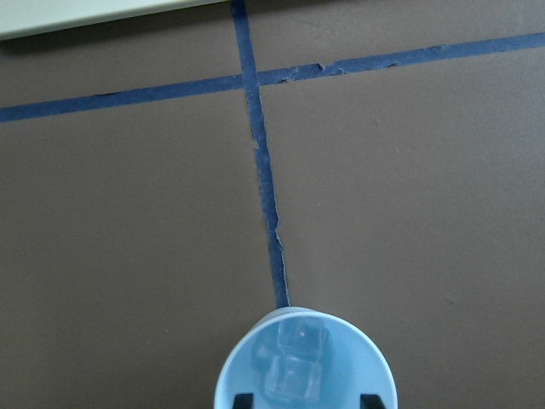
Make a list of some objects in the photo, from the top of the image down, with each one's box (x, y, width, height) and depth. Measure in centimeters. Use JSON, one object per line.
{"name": "clear plastic cube", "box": [278, 317, 51, 43], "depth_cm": 24.3}
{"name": "clear plastic cube", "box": [264, 354, 59, 52], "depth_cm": 24.3}

